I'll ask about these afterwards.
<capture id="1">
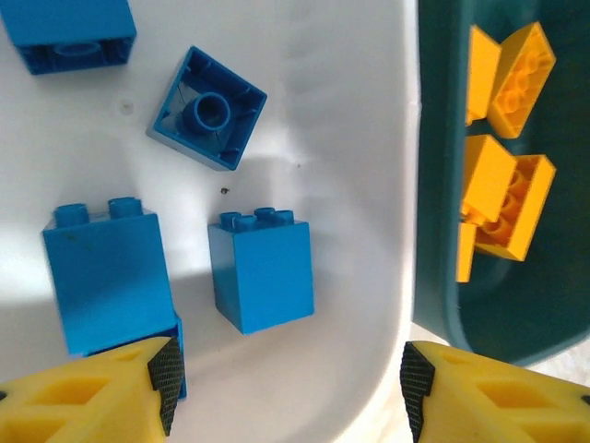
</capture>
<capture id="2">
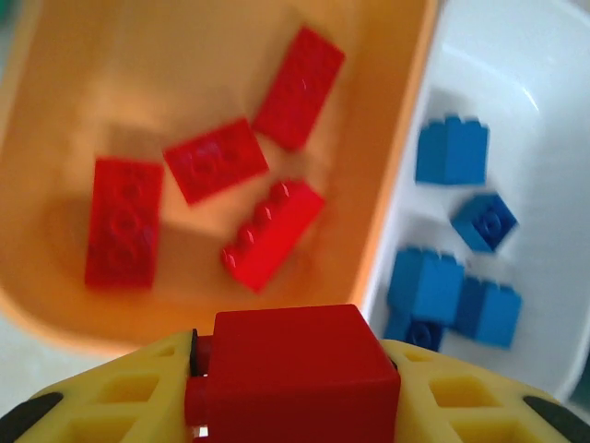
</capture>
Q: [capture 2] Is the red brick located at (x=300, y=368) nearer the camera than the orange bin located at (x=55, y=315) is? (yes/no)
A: Yes.
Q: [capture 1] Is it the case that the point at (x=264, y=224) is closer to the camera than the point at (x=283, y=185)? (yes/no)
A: Yes.
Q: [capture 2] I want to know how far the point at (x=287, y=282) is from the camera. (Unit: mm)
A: 224 millimetres.
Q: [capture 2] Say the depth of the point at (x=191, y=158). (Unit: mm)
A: 186 millimetres.
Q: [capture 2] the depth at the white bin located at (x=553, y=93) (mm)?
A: 264 millimetres.
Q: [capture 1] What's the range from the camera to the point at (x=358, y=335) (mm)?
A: 141 millimetres.
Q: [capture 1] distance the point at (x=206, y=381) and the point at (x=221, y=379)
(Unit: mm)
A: 6 millimetres.
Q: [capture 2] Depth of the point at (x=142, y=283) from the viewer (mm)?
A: 185 millimetres.
